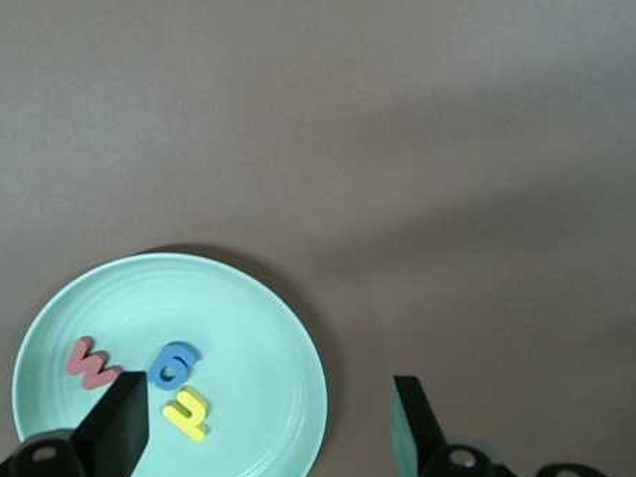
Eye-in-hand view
Query: The point at 377,290 or the point at 123,414: which one is nearer the camera?
Result: The point at 123,414.
Query: how far away is the point at 435,106 from the camera in this shot
Use m. No need to be exact.
Result: 0.35 metres.
Query: Estimate the camera's range to the green plate located at 259,320. Use m. No need to be exact.
Result: 0.36 metres.
Query: Depth-wise, the point at 604,446 or the point at 511,23: which comes first?
Result: The point at 511,23.
Query: Has the point at 168,435 got more than 0.23 metres of space between it and the camera? (yes/no)
Result: Yes.
Query: The point at 538,131 — depth? Use m. No need to be exact.
Result: 0.35 metres.
Query: how far is it the point at 538,131 to the green plate located at 259,320
Use m. No need to be exact.
Result: 0.22 metres.
